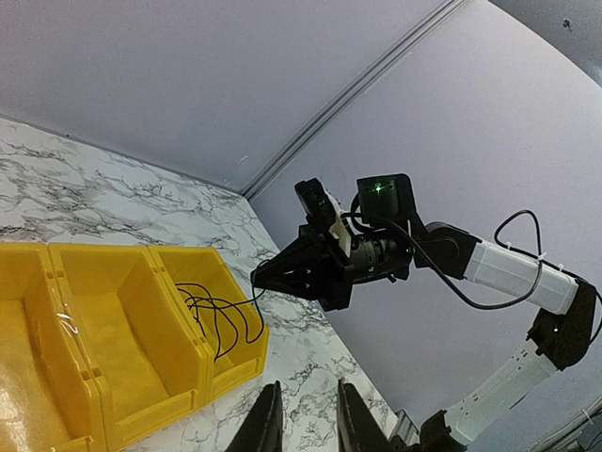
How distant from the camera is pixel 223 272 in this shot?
412 mm

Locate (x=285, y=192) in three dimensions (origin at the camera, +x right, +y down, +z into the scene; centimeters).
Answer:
(-6.0, -11.1, 88.5)

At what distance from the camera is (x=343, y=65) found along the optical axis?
73.6 cm

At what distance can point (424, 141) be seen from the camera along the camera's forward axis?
72.4cm

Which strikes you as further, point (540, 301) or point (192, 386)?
point (540, 301)

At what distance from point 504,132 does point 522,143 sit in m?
0.051

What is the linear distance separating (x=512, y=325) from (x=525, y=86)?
57.8 cm

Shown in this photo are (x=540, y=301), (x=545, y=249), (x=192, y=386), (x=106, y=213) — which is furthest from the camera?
(x=545, y=249)

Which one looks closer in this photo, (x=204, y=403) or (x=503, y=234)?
(x=204, y=403)

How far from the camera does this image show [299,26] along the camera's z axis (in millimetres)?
572

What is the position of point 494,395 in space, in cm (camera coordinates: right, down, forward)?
(28.4, 24.6, 38.1)

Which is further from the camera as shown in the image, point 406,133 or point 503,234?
point 406,133

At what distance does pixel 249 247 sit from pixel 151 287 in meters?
0.392

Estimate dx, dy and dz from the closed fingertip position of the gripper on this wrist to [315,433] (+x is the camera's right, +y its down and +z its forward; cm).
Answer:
(1.2, 24.6, 31.6)

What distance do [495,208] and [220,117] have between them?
64.8cm

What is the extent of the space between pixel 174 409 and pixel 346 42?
2.591ft

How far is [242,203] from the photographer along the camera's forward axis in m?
0.833

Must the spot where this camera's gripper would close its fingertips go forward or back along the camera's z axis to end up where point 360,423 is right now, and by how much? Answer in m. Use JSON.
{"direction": "back", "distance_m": 0.026}

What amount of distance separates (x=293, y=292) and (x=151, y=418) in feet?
0.674

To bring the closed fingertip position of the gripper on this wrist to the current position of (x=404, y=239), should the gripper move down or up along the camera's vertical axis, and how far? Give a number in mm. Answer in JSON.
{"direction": "up", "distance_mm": 44}

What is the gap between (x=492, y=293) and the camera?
0.607 metres

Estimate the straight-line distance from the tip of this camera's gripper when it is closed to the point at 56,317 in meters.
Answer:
0.209

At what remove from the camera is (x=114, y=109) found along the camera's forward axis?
479 millimetres

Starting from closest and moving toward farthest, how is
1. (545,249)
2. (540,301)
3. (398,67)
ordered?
(540,301) < (545,249) < (398,67)

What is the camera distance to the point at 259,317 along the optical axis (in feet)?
1.282

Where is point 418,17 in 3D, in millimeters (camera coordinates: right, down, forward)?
(312, -602, 715)

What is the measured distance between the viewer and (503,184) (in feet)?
2.054
